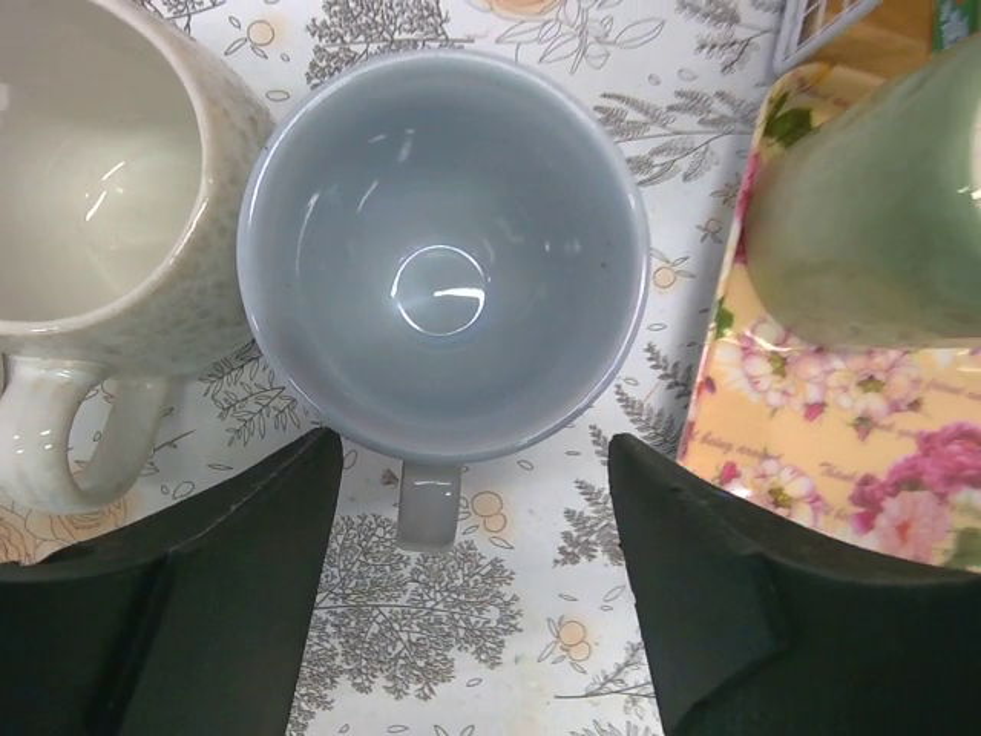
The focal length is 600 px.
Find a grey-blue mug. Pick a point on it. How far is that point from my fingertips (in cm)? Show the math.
Where the fingertips would meet: at (472, 446), depth ≈ 14.9 cm
Grey-blue mug: at (400, 207), depth ≈ 16.3 cm
Ahead = object depth - fingertip depth = 16.3 - 14.9 = 1.4 cm
Right of the fingertips ≈ -2.0 cm
Down from the fingertips ≈ -6.3 cm
Straight-line distance = √(ahead² + right² + down²) = √(1.4² + (-2.0)² + (-6.3)²) = 6.8 cm
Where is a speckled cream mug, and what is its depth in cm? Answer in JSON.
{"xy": [134, 137], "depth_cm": 20.5}
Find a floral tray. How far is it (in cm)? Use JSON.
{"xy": [856, 445], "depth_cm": 23.0}
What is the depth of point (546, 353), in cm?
14.6
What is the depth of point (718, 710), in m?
0.084
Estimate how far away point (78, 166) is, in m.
0.203
